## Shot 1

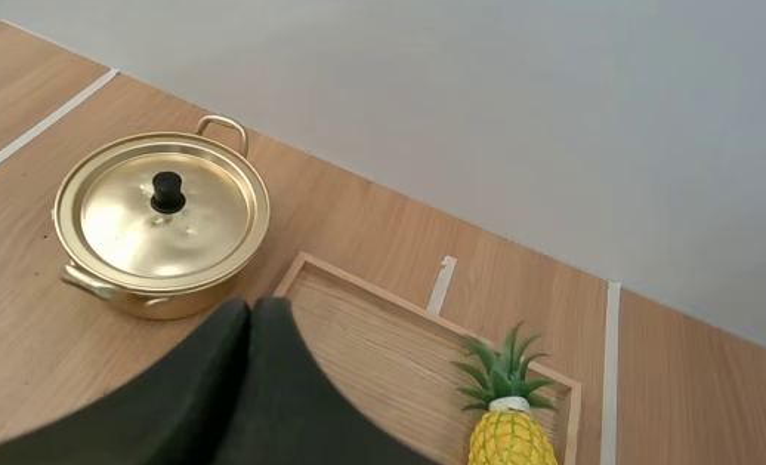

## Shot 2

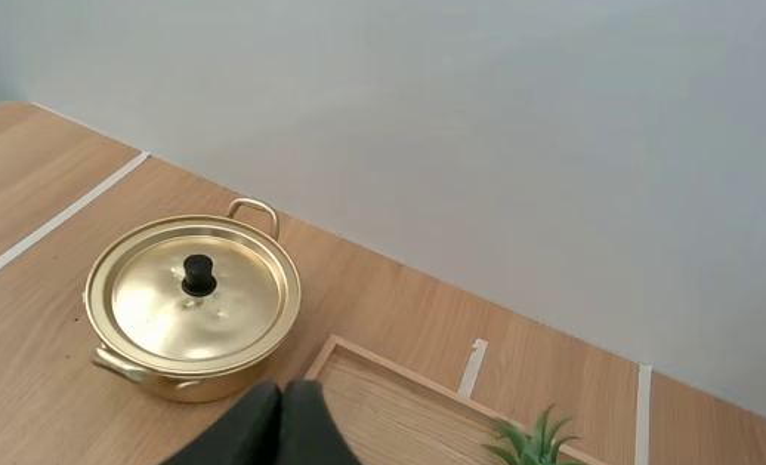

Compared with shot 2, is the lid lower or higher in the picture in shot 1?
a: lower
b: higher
b
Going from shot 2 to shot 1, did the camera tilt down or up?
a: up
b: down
b
